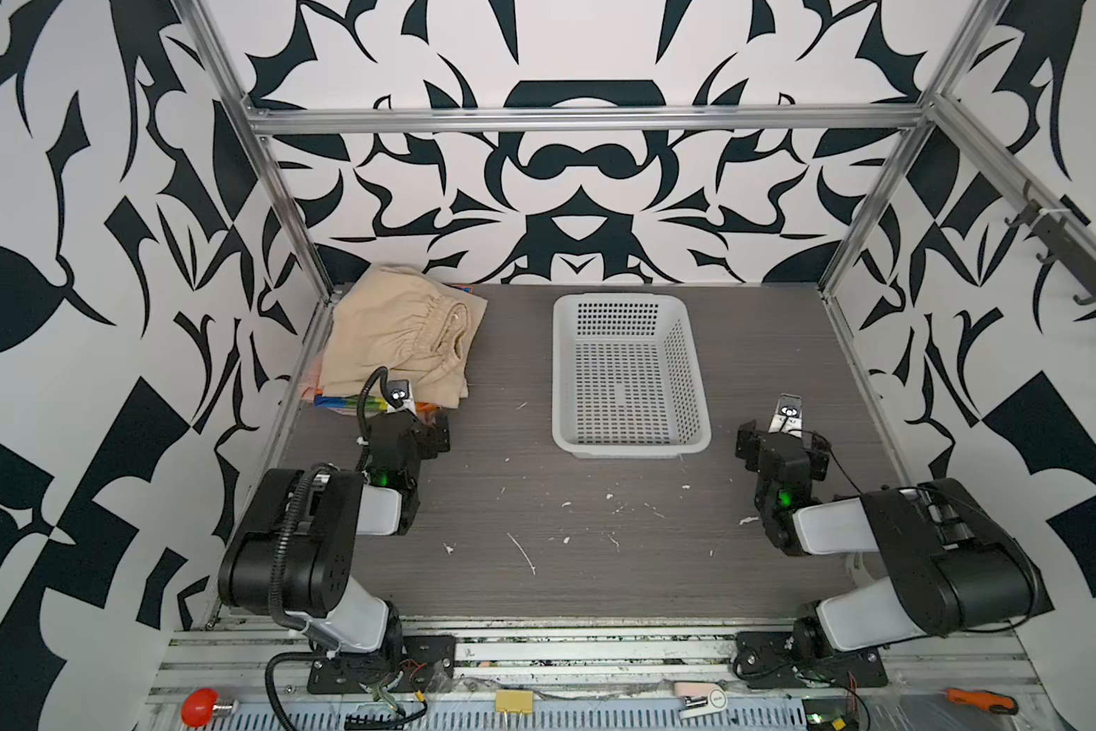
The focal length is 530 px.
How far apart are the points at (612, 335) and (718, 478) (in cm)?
36.2
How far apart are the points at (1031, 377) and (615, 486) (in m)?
0.63
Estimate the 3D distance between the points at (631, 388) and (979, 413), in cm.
56.6
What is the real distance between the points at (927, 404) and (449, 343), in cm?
87.9
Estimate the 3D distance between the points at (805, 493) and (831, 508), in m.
0.13
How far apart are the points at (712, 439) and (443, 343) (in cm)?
50.9
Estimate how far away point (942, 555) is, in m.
0.47
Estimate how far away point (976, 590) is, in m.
0.44
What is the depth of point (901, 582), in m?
0.48
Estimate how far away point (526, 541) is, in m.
0.87
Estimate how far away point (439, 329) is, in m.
0.99
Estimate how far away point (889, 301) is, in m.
1.08
